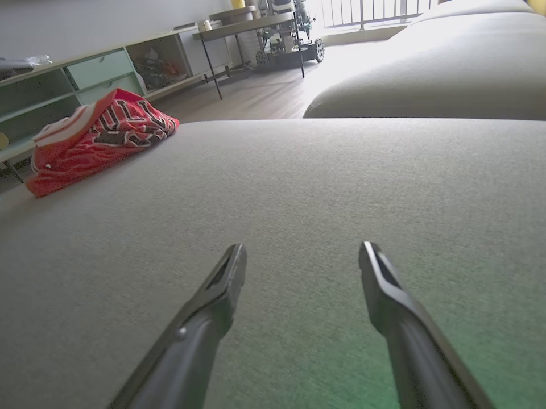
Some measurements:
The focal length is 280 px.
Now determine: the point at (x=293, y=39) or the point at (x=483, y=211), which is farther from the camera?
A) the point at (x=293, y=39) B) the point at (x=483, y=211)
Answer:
A) the point at (x=293, y=39)
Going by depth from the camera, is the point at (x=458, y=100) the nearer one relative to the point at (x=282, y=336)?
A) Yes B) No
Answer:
B) No
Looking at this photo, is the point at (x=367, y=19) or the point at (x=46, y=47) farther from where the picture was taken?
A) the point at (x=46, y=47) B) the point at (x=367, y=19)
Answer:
B) the point at (x=367, y=19)
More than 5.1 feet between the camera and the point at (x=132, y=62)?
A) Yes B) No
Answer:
A) Yes
